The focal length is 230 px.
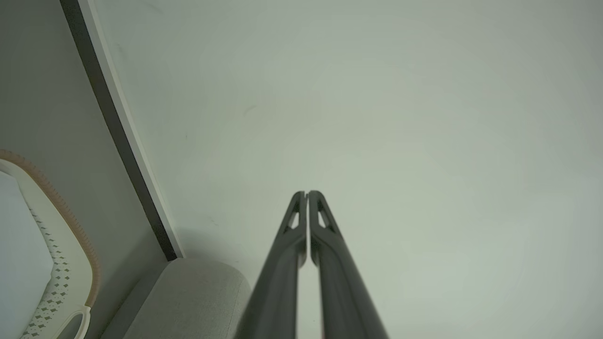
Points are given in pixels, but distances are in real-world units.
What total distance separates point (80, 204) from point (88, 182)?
54 millimetres

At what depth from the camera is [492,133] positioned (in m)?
0.57

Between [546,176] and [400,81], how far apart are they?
0.54 metres

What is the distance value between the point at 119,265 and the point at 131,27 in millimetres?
604

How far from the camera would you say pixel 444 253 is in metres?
0.80

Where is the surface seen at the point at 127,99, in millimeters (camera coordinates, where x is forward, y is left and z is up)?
(546, 424, 193)

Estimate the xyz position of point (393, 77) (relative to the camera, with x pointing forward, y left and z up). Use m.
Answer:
(0.517, -0.208, 0.229)

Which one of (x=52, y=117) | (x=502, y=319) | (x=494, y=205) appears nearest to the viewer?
(x=52, y=117)

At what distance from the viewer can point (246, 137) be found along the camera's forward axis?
1.948 ft

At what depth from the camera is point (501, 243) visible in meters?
0.76

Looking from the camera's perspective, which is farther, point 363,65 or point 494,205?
point 494,205

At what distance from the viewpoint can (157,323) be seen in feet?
1.70

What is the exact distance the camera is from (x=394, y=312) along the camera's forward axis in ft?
3.27

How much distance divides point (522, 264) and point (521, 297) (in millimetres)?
236

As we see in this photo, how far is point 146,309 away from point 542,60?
1.10m

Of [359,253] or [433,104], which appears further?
[359,253]

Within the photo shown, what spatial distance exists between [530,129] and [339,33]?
21.51 inches

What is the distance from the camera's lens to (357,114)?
560 millimetres

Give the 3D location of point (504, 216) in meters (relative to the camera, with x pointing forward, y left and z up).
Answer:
(0.706, -0.646, -0.122)

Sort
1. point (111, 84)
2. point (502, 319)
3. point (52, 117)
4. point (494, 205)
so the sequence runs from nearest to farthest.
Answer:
point (52, 117) → point (111, 84) → point (494, 205) → point (502, 319)

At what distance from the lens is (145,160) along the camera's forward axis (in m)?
0.62

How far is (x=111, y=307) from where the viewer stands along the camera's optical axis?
58.4 centimetres

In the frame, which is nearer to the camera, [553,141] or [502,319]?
[553,141]
